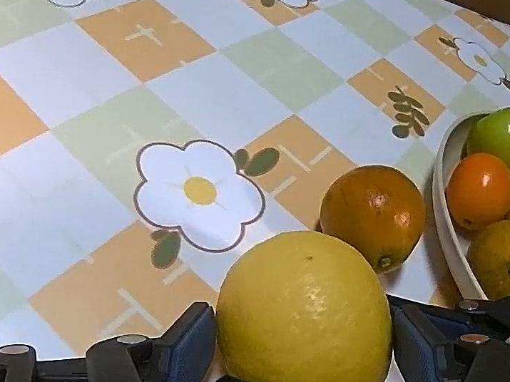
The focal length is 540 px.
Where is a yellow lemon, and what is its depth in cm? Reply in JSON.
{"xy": [300, 307], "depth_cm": 13.5}
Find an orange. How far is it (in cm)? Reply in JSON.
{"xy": [371, 207], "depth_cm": 20.6}
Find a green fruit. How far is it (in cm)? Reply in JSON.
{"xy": [506, 134], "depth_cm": 27.7}
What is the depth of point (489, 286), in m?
0.222
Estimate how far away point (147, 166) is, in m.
0.213
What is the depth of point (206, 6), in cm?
30.0
